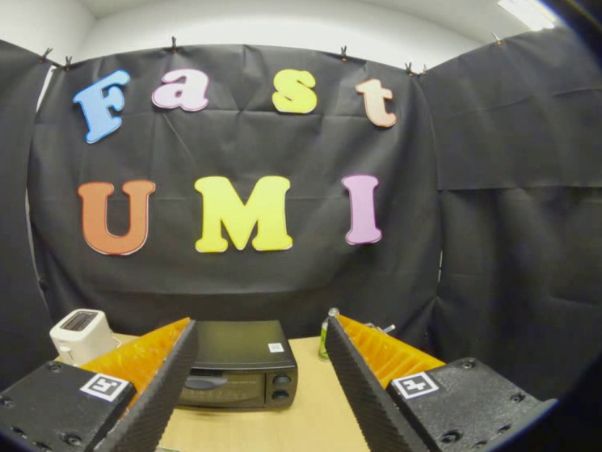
> How far does the spot at (134, 269) lie from the point of view of this shot in cm?
78.8
> Where along the depth axis is the spot at (119, 202), counting from the camera in cm?
77.9
> the spot at (260, 417) or the spot at (335, 204) nearer to camera
spot at (260, 417)
